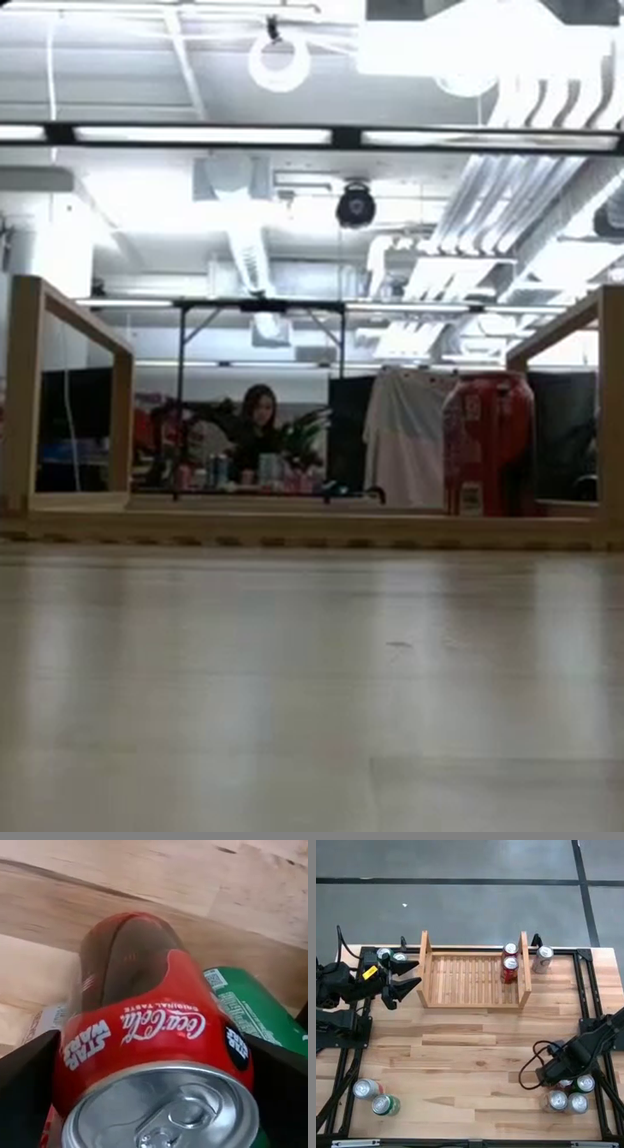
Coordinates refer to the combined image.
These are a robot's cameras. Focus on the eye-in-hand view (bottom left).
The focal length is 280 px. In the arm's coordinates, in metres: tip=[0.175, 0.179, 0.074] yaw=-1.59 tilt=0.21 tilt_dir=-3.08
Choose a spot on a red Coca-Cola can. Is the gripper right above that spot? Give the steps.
Red Coca-Cola can: pixel (153, 1071)
Where the gripper would land: (154, 1040)
Error right in the image ≈ -0.004 m
Error up in the image ≈ 0.022 m (measured parallel to the ground, though from here the point appears below the landing spot)
Image right, in the arm's axes = (cos(yaw), sin(yaw)) = (cos(-1.59), sin(-1.59)) = (-0.019, -1.000)
Image up, in the arm's axes = (-sin(yaw), cos(yaw)) = (1.000, -0.019)
Move = error right * image right + error up * image up = -0.004 * (-0.019, -1.000) + 0.022 * (1.000, -0.019) = (0.022, 0.004) m
Target = tip + move = (0.175, 0.179) + (0.022, 0.004) = (0.197, 0.183) m
Distance to move = sqrt(0.022^2 + 0.004^2) = 0.022 m
Lined up (within 0.02 m)? 0.022 >= 0.02, so no
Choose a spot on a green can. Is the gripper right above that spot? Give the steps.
Green can: pixel (263, 1015)
Where the gripper would land: (154, 1040)
Error right in the image ≈ 0.056 m
Error up in the image ≈ -0.007 m (measured parallel to the ground, though from here the point appears above the landing spot)
Image right, in the arm's axes = (cos(yaw), sin(yaw)) = (cos(-1.59), sin(-1.59)) = (-0.019, -1.000)
Image up, in the arm's axes = (-sin(yaw), cos(yaw)) = (1.000, -0.019)
Move = error right * image right + error up * image up = 0.056 * (-0.019, -1.000) + (-0.007) * (1.000, -0.019) = (-0.008, -0.056) m
Target = tip + move = (0.175, 0.179) + (-0.008, -0.056) = (0.167, 0.123) m
Distance to move = sqrt((-0.008)^2 + (-0.056)^2) = 0.057 m
Lined up (within 0.02 m)? 0.057 >= 0.02, so no
